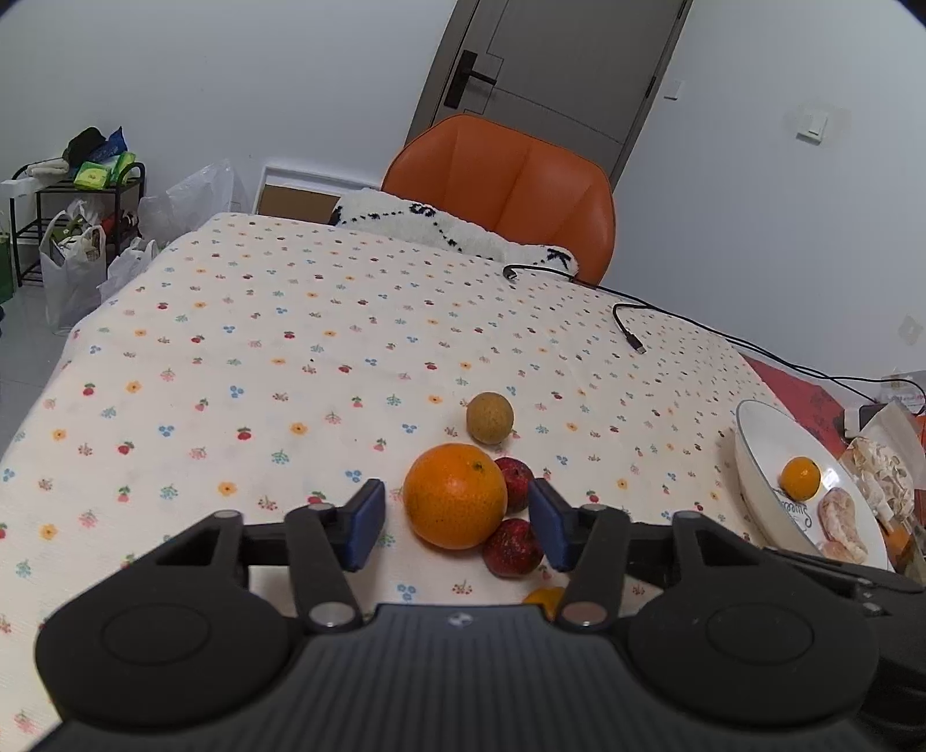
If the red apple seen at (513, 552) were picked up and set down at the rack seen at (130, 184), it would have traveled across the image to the left.
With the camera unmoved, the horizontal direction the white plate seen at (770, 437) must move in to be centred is left.
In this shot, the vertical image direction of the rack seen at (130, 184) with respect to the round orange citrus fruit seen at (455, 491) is up.
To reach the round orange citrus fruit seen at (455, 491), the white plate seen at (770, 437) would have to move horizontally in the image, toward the left.
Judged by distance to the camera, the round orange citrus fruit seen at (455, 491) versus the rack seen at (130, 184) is closer.
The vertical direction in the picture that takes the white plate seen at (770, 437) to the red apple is down.
